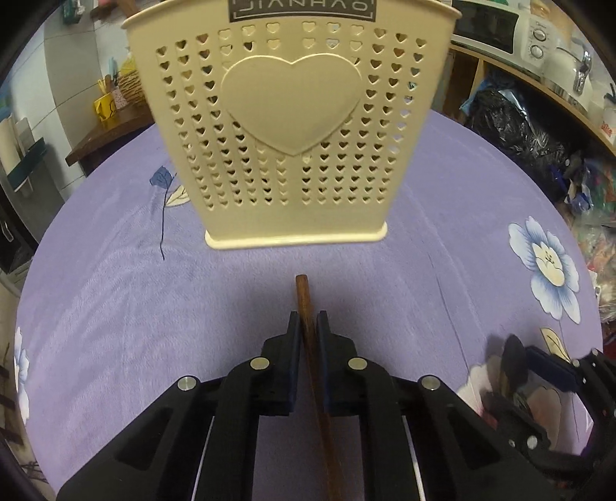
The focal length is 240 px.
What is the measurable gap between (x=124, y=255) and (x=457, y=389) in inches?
10.05

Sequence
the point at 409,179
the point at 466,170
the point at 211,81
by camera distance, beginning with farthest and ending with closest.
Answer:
1. the point at 466,170
2. the point at 409,179
3. the point at 211,81

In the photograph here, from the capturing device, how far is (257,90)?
0.071 meters

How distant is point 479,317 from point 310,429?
129 millimetres

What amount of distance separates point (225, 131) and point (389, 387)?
4.63 inches

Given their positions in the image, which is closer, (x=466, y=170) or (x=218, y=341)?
(x=218, y=341)

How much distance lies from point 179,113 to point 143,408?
15.5 centimetres

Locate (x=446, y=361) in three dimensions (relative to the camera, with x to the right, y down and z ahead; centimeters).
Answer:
(8.1, 6.1, 11.3)

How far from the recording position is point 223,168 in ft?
0.348

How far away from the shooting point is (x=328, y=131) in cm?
9.1

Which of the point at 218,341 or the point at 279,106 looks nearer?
the point at 279,106

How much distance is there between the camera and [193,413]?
0.055 meters

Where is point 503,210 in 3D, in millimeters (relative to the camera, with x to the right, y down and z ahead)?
(217, -53, 193)

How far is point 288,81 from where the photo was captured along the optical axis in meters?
0.069

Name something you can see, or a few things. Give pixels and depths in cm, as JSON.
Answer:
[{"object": "cream heart-patterned utensil holder", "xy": [292, 127], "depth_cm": 8.8}, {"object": "brown wooden chopstick", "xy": [302, 293], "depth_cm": 13.5}]

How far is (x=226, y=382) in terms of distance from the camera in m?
0.067

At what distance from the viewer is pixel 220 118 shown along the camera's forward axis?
8.3cm

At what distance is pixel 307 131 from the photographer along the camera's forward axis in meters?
0.090
